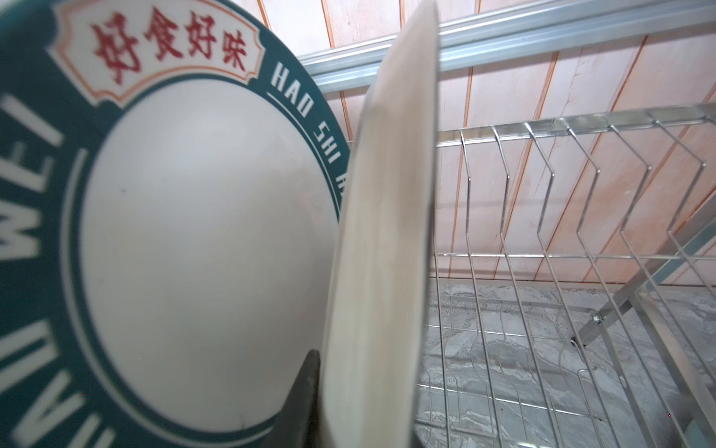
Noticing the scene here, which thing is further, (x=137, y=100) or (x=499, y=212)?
(x=499, y=212)

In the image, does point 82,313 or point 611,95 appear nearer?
point 82,313

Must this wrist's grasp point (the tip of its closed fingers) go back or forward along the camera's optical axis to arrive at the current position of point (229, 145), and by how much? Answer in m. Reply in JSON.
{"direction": "forward", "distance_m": 0.018}

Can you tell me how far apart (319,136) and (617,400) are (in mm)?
477

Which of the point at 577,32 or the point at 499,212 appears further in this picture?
the point at 499,212

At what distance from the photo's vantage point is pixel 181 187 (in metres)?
0.093

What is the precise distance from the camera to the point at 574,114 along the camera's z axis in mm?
274

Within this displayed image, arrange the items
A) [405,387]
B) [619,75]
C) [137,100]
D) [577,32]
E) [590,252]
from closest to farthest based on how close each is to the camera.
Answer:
[405,387]
[137,100]
[577,32]
[619,75]
[590,252]

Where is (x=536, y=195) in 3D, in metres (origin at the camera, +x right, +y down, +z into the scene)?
(0.272, -0.032, 0.349)

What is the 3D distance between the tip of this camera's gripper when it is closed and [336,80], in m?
0.245

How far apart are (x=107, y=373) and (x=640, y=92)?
432mm

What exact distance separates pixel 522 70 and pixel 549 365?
1.210 feet

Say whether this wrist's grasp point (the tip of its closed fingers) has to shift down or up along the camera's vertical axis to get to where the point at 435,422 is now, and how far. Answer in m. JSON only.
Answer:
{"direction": "down", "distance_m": 0.212}

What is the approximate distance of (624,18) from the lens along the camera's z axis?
19.0 cm

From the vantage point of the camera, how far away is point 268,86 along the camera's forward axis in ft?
0.434

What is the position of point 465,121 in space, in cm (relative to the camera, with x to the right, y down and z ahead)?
(15.1, -11.1, 30.3)

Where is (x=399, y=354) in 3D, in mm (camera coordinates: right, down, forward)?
(14, 29, 58)

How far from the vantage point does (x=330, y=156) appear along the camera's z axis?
0.582 feet

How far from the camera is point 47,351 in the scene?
0.185ft

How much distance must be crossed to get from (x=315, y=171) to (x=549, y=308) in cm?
45.6

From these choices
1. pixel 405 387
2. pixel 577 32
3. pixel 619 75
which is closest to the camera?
pixel 405 387

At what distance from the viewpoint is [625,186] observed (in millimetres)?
315

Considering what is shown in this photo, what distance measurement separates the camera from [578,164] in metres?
0.309

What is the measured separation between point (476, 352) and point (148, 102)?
1.539 ft

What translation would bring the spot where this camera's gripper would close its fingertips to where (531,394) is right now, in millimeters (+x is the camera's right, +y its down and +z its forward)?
(262, 172, 248)

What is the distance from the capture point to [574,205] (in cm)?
34.7

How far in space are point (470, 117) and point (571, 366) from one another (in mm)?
354
